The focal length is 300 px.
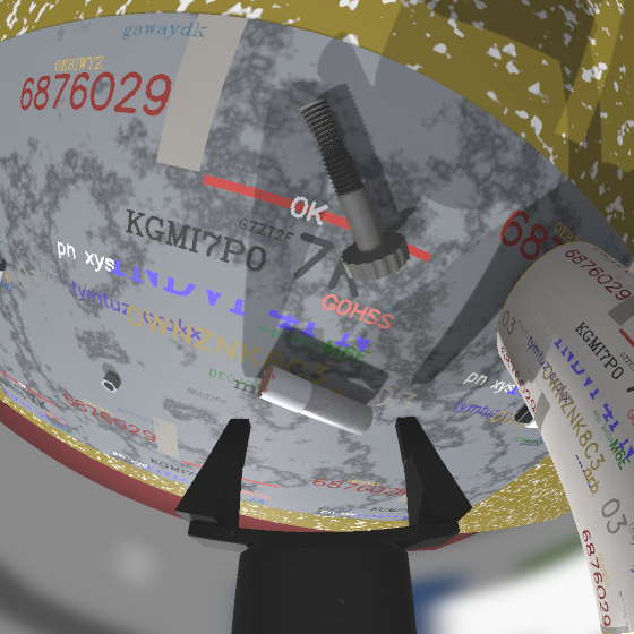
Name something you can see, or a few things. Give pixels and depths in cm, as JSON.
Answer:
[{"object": "bolt", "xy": [354, 203], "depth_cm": 7.0}, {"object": "nut", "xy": [112, 380], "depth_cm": 13.1}, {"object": "battery", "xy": [315, 401], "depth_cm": 11.6}]

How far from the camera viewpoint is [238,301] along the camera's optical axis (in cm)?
10.4

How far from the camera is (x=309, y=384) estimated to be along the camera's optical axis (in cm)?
11.9

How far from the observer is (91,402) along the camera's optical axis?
154 mm

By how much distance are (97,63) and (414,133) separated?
4.15 inches

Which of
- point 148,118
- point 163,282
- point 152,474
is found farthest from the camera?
point 152,474

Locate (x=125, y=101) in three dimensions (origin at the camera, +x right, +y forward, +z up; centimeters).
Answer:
(-6.0, 6.2, 6.8)

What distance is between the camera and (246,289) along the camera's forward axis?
0.101m

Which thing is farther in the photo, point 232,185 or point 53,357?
point 53,357

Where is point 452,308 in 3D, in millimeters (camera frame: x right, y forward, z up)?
(50, 102, 3)

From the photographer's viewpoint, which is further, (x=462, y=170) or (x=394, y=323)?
(x=394, y=323)

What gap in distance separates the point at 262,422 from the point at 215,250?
9.4cm

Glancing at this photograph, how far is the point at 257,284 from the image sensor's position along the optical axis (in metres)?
0.100

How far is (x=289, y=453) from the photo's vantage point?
164 millimetres

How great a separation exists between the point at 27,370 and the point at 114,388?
10.7cm

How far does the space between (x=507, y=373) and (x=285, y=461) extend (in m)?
0.137

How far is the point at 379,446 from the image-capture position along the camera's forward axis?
0.515 ft

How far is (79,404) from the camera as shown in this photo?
15.8cm
